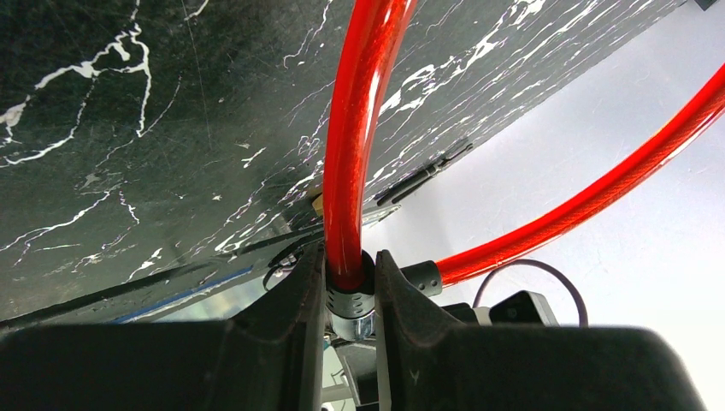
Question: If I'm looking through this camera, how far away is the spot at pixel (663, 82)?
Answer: around 59.3 centimeters

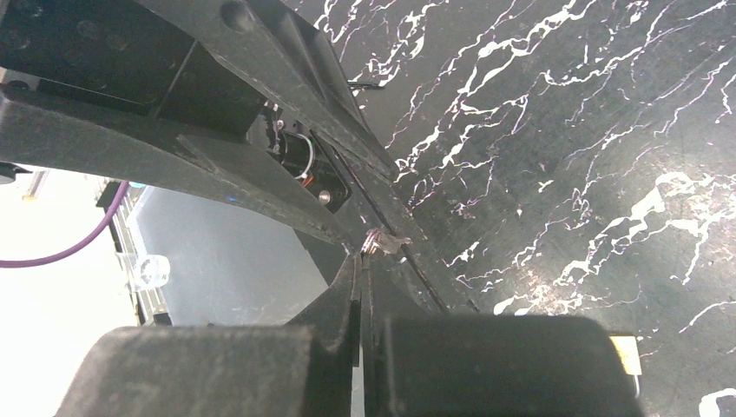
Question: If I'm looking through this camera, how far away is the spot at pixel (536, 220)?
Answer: around 36.7 centimeters

